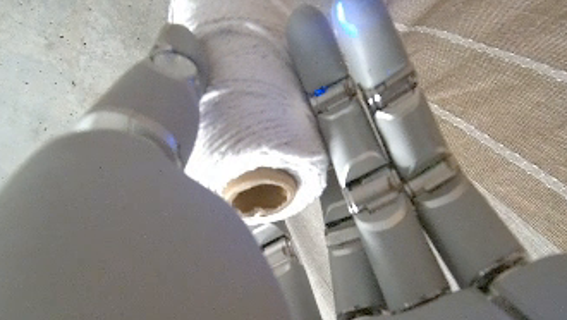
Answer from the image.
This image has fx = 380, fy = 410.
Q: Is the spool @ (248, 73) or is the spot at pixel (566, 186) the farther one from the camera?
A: Of the spool @ (248, 73) and the spot at pixel (566, 186), the more remote from the camera is the spot at pixel (566, 186).
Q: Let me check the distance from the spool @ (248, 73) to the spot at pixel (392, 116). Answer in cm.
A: distance from the spool @ (248, 73) to the spot at pixel (392, 116) is roughly 4.6 cm
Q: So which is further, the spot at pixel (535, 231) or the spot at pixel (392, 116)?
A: Between the spot at pixel (535, 231) and the spot at pixel (392, 116), the object deeper in the scene is the spot at pixel (535, 231).
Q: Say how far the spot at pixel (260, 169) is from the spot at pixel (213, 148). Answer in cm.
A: Straight-line distance, the spot at pixel (260, 169) to the spot at pixel (213, 148): 1.5 cm.
